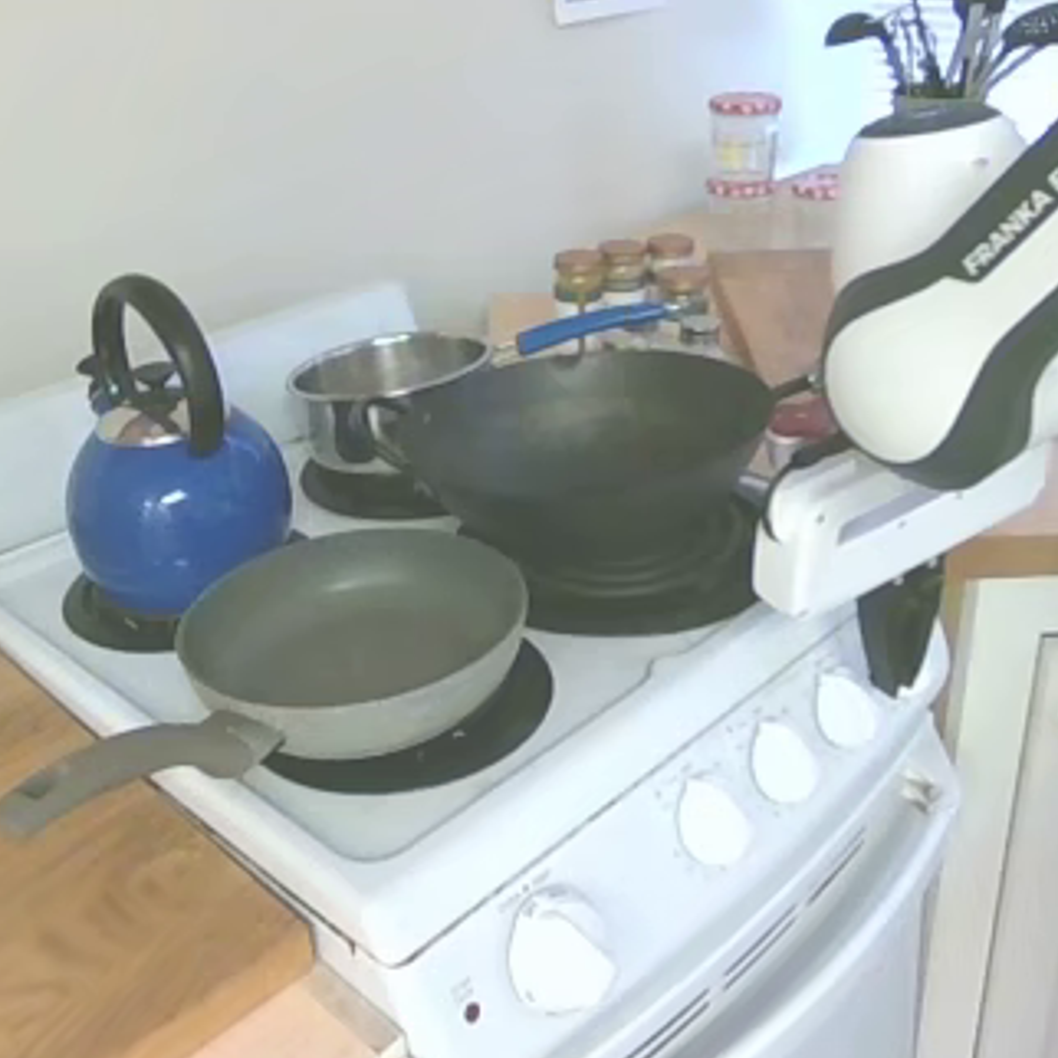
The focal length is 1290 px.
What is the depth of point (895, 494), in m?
0.692
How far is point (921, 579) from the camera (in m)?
0.737
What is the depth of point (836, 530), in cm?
67.8
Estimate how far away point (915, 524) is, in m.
0.705
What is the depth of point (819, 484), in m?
0.667
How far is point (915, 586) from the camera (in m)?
0.736
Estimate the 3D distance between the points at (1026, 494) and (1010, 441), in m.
0.259
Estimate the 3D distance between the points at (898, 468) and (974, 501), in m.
0.209
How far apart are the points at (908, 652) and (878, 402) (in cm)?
28.2
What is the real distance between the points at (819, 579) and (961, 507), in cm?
10.5
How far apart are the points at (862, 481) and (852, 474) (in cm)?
0.6
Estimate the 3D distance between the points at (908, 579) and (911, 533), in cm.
3.9
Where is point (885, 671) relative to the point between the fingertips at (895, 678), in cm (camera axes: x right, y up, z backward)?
-0.9, 0.6, 0.9
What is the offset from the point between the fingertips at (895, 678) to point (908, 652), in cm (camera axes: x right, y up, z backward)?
-0.1, 2.0, 2.2
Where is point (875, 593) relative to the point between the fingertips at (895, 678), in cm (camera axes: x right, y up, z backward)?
-2.6, 5.8, 4.0
